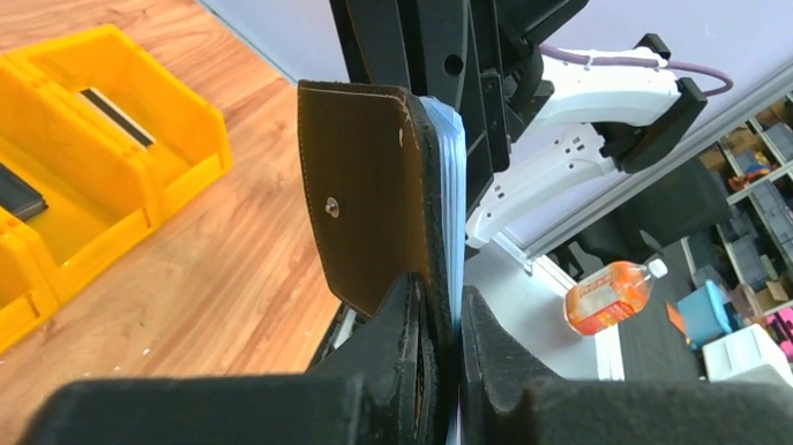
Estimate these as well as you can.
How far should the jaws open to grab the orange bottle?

97 mm

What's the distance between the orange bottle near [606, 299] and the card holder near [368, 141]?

857 mm

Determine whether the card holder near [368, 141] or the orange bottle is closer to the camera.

The card holder

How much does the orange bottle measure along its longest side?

206 mm

